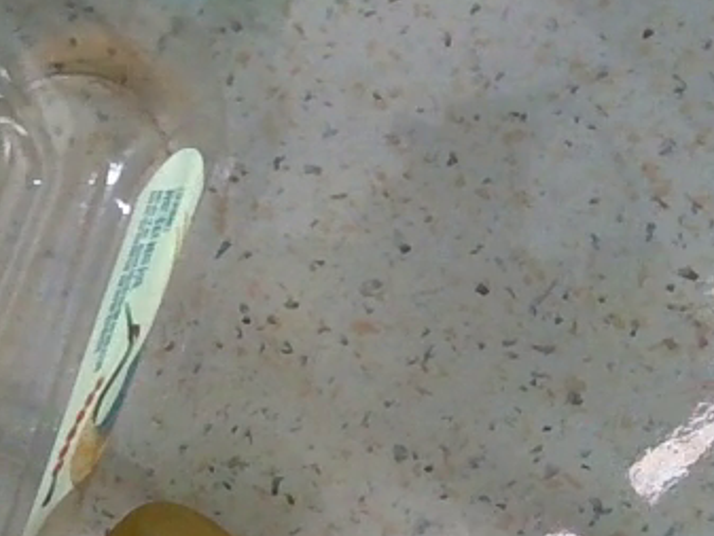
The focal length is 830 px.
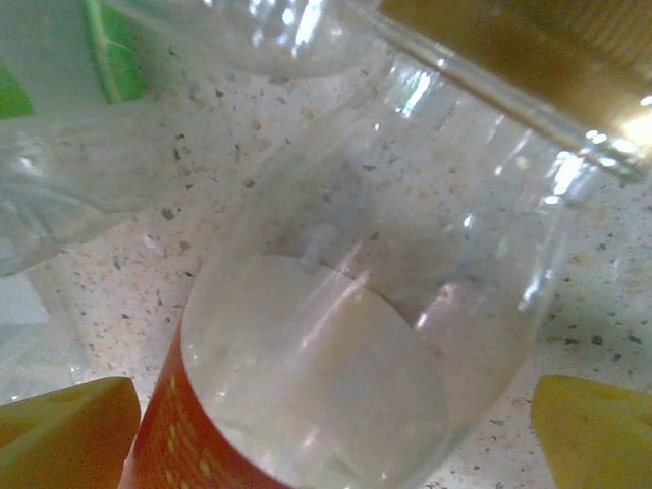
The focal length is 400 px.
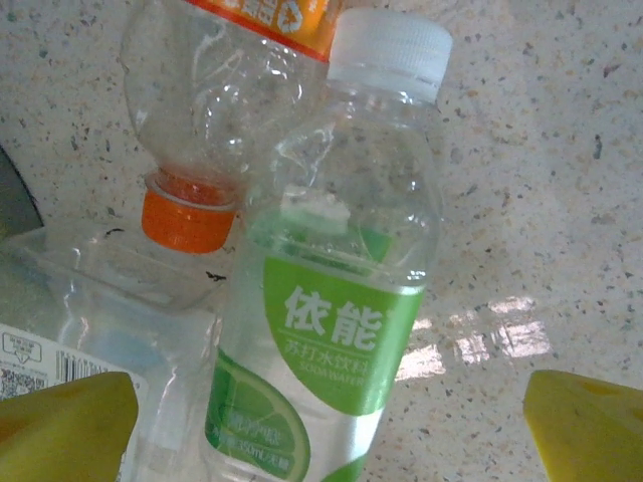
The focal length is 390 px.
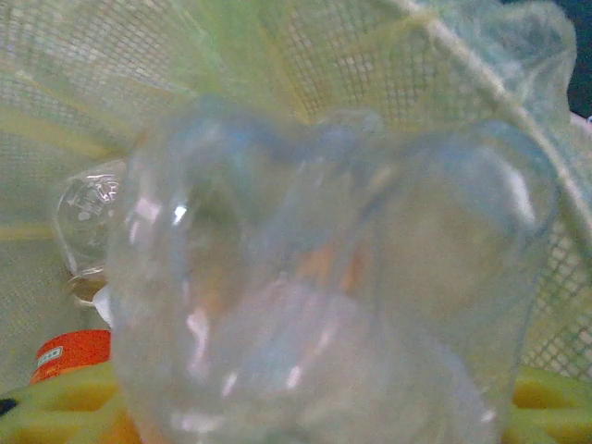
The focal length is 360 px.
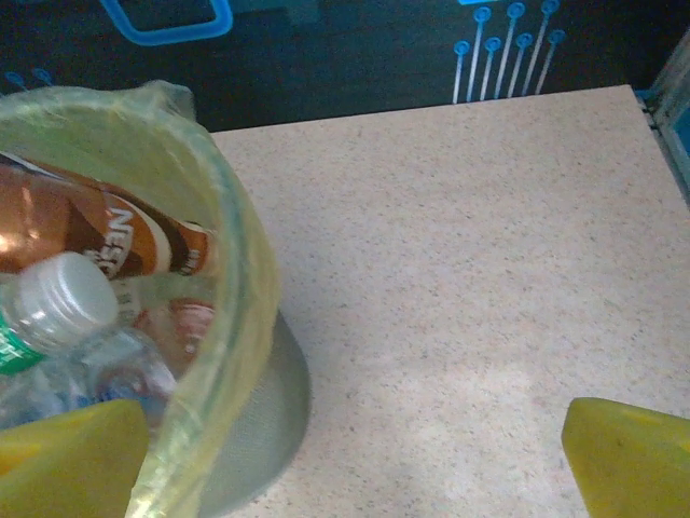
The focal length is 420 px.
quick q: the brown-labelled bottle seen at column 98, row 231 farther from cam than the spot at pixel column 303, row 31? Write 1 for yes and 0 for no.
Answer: 0
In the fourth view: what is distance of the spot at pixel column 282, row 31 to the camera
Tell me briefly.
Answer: 4.5 in.
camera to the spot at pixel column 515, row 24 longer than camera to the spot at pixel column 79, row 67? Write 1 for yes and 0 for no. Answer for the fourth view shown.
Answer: 0
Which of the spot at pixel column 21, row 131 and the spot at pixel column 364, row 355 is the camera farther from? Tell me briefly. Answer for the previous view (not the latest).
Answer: The spot at pixel column 21, row 131 lies farther out.
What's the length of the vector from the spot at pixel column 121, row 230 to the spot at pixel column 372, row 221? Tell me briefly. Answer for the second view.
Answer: Just about 3.0 in.
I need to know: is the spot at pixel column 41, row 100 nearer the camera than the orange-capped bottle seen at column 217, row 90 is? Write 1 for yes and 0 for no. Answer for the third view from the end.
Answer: 0
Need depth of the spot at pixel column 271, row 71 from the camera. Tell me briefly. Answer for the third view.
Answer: 3.8 in, roughly.
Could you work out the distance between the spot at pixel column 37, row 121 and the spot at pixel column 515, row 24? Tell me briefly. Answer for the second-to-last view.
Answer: Somewhere around 6.7 in.
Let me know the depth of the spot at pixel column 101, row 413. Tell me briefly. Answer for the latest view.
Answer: That's 3.2 in.
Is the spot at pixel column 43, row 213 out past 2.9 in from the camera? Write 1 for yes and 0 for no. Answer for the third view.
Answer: 1
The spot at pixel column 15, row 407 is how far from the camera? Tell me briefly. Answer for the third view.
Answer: Roughly 2.8 in from the viewpoint.
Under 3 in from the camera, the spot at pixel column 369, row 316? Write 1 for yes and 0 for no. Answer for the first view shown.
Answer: 0
